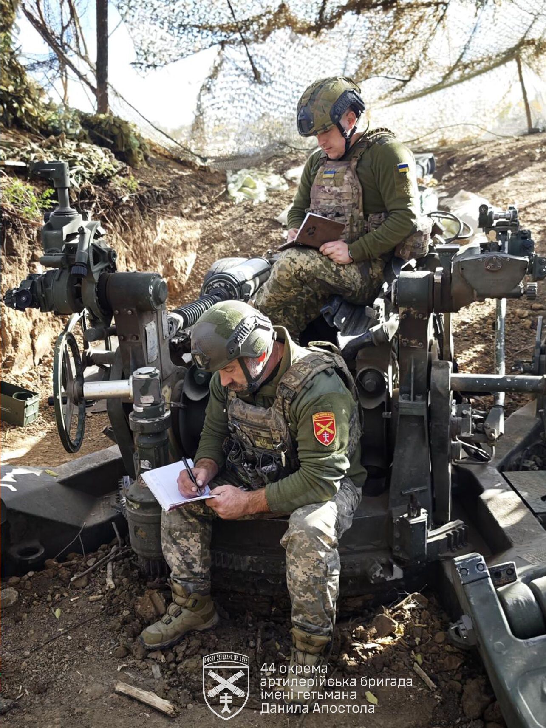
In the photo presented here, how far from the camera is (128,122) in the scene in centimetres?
1016

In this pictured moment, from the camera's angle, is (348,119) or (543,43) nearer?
(348,119)

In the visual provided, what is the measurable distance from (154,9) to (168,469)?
7.33 meters

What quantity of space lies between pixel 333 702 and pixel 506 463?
2.14 m

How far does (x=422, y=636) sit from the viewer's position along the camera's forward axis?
12.5 feet

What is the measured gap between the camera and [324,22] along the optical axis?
977 cm

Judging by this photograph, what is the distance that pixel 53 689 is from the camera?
3.62m

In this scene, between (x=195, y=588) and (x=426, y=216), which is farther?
(x=426, y=216)

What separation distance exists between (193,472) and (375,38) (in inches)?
313

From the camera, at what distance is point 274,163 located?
11859 mm

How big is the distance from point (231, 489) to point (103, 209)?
6.20 m

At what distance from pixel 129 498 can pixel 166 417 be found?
0.48m

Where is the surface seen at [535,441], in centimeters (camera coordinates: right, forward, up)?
(184, 535, -55)

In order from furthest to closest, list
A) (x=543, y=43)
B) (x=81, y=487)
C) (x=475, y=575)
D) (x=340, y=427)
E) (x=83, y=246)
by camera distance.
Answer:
(x=543, y=43) → (x=81, y=487) → (x=83, y=246) → (x=340, y=427) → (x=475, y=575)

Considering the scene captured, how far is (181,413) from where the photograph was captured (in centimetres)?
453

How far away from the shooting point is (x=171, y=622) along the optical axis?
3.82 metres

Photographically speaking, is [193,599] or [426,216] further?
[426,216]

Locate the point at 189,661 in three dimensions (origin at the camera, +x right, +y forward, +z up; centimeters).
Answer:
(-41, 373, -146)

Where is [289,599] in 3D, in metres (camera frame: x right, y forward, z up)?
(0.09, 4.09, -1.27)

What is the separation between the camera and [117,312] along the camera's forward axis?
4.28 m

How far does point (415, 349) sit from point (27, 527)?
8.14 ft

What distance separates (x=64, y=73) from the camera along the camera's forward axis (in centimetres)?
957

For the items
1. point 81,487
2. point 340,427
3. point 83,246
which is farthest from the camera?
point 81,487
